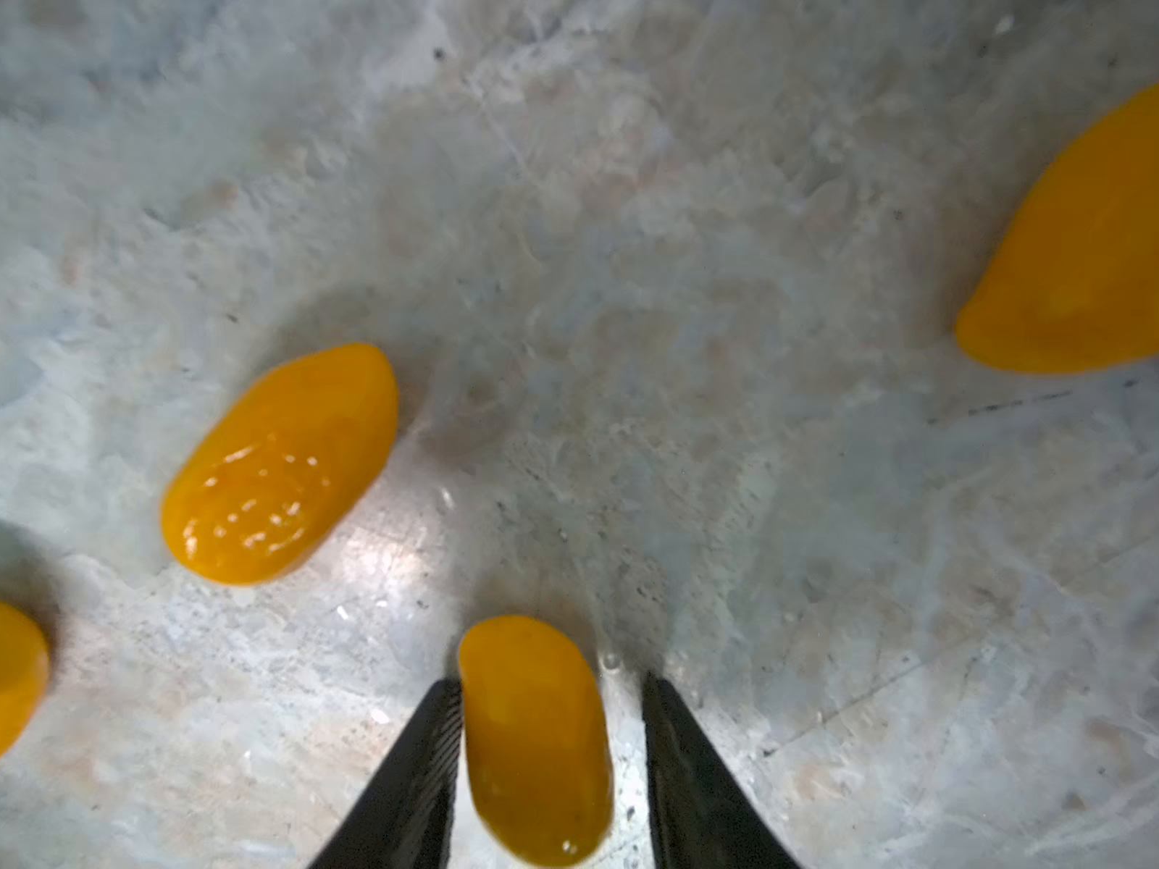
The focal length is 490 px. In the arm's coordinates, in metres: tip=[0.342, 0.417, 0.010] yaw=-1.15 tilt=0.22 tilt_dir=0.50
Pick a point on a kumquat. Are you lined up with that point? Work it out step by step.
Kumquat: pixel (535, 740)
Going straight down, the gripper lands at: (542, 708)
Gap right in the image: about -0.001 m
Gap up in the image: about 0.009 m (measured parallel to the ground, though from here the point appears below the landing spot)
Image right, in the arm's axes = (cos(yaw), sin(yaw)) = (cos(-1.15), sin(-1.15)) = (0.408, -0.913)
Image up, in the arm's axes = (-sin(yaw), cos(yaw)) = (0.913, 0.408)
Move = gap right * image right + gap up * image up = -0.001 * (0.408, -0.913) + 0.009 * (0.913, 0.408) = (0.008, 0.005) m
Goal = tip + move = (0.342, 0.417) + (0.008, 0.005) = (0.350, 0.422) m
Distance to move = sqrt(0.008^2 + 0.005^2) = 0.009 m
Lined up (within 0.02 m)? 0.009 < 0.02, so yes
